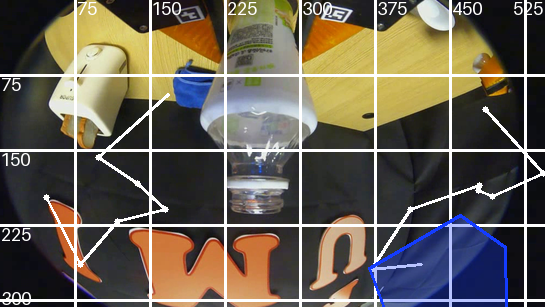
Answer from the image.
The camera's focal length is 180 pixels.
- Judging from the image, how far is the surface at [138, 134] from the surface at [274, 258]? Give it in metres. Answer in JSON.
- {"value_m": 0.446}
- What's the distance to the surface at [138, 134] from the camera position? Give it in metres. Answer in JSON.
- {"value_m": 0.295}
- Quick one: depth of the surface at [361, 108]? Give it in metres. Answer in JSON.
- {"value_m": 0.425}
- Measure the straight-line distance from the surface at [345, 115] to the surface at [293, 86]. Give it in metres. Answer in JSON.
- {"value_m": 0.458}
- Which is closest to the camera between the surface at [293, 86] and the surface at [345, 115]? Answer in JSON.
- {"value": "surface at [293, 86]"}
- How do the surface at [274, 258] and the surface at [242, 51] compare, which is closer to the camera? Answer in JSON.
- {"value": "surface at [242, 51]"}
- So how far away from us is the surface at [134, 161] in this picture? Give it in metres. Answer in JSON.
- {"value_m": 0.277}
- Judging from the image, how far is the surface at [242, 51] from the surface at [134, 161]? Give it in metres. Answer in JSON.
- {"value_m": 0.347}
